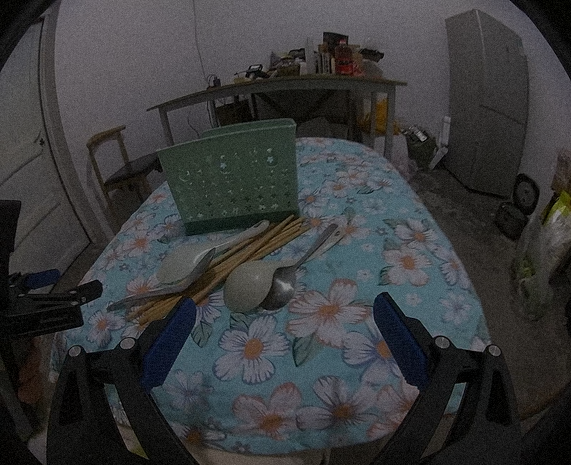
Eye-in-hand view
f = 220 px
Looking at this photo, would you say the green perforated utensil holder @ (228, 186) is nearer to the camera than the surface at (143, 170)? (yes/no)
Yes.
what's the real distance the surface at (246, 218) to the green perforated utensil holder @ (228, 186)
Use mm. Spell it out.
Fifty-six millimetres.
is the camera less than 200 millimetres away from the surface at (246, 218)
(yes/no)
No.
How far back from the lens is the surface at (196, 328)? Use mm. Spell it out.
One hundred ninety millimetres.
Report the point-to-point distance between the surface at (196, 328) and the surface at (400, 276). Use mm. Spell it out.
Two hundred twenty-one millimetres.
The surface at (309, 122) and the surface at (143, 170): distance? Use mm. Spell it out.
One thousand fifty-seven millimetres.
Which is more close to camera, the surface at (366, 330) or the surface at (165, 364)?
The surface at (165, 364).
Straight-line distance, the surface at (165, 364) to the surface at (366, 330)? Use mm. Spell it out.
One hundred sixty-six millimetres.
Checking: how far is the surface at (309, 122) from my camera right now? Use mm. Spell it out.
One thousand two hundred ninety-five millimetres.
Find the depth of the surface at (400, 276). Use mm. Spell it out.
Two hundred fifteen millimetres.
